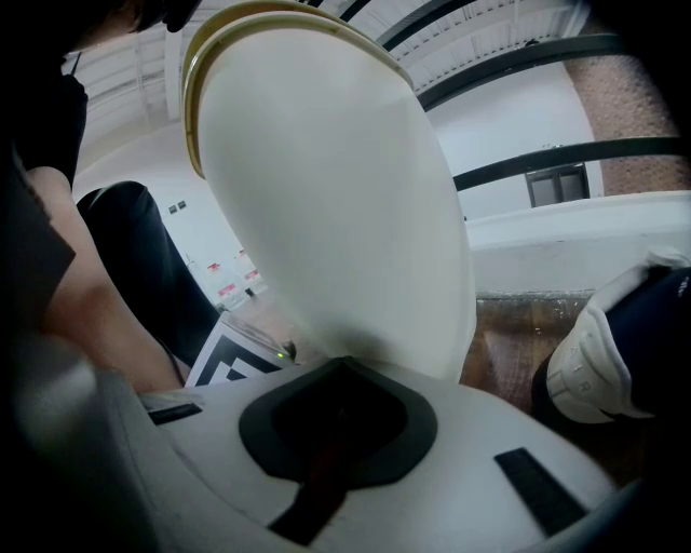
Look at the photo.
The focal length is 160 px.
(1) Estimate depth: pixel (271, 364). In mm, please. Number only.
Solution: 100
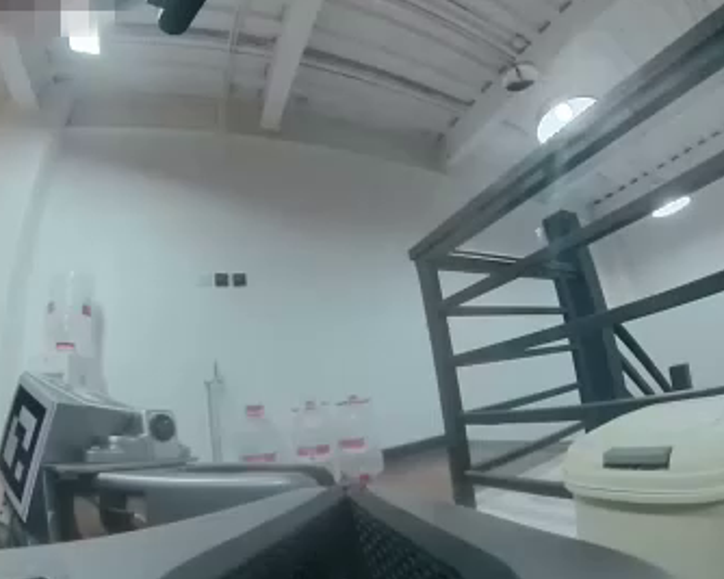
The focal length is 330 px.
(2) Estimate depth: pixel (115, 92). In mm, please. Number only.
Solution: 2502
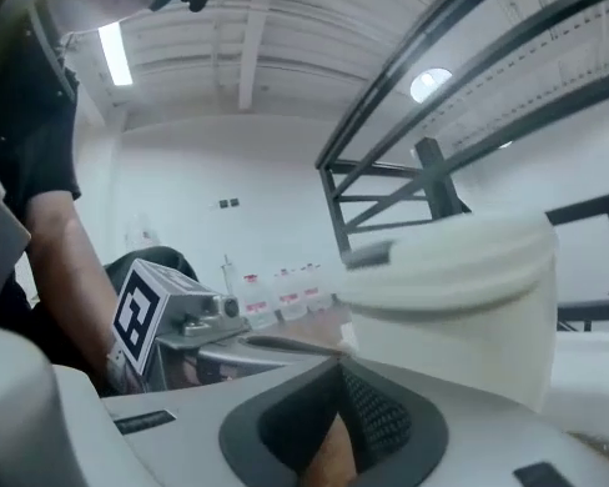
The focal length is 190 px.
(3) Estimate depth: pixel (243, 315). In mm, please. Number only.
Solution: 2094
